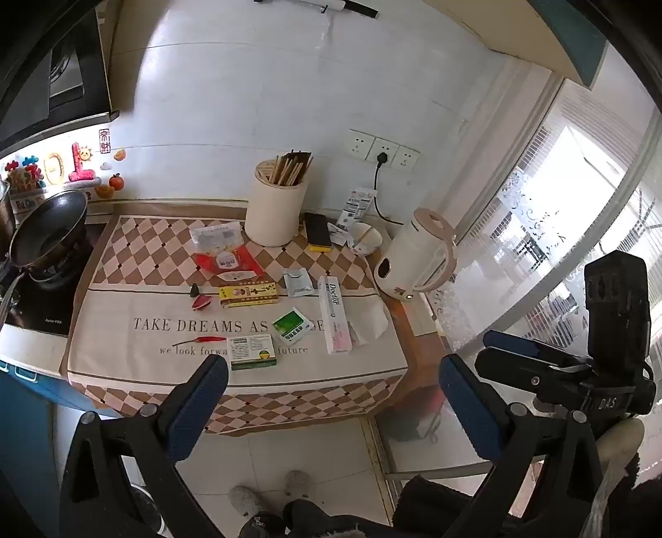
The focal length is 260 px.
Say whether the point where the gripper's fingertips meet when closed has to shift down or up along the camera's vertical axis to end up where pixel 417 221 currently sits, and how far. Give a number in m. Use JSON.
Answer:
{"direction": "up", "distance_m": 0.178}

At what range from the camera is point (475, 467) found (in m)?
0.523

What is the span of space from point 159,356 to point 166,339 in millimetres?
41

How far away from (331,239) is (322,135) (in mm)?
325

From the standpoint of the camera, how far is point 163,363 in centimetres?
40.5

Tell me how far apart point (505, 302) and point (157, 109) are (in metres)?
1.075

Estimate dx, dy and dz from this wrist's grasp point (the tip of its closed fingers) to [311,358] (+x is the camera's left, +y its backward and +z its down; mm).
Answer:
(43, -402, 141)

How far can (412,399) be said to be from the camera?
35.16 inches

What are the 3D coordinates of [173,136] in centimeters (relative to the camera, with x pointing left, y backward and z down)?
(42.5, -49.8, -38.1)

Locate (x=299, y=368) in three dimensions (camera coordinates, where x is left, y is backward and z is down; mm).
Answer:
(68, -509, 191)

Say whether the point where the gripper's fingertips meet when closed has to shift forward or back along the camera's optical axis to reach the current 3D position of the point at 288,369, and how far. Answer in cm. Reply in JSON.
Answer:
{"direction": "forward", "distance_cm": 37.0}

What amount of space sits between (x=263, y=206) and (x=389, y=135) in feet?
1.405

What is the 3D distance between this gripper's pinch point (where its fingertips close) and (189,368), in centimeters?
43.2

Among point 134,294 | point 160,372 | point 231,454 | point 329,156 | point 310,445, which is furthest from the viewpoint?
point 310,445

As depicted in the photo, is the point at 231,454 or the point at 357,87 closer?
the point at 357,87

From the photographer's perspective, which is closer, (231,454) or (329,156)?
(329,156)

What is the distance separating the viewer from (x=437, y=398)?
77.5 centimetres

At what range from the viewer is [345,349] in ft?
1.775

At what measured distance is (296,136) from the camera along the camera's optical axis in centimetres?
60.7

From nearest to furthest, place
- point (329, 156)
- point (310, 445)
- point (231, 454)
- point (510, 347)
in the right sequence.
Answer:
point (510, 347) → point (329, 156) → point (231, 454) → point (310, 445)

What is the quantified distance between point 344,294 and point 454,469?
73.5cm

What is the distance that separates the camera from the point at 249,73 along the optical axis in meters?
0.433

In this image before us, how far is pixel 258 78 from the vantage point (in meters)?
0.451

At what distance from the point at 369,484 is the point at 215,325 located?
1.130 metres

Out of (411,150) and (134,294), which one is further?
(411,150)

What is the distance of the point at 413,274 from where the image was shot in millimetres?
649

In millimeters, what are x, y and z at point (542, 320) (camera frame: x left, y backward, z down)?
(-537, -465, 106)
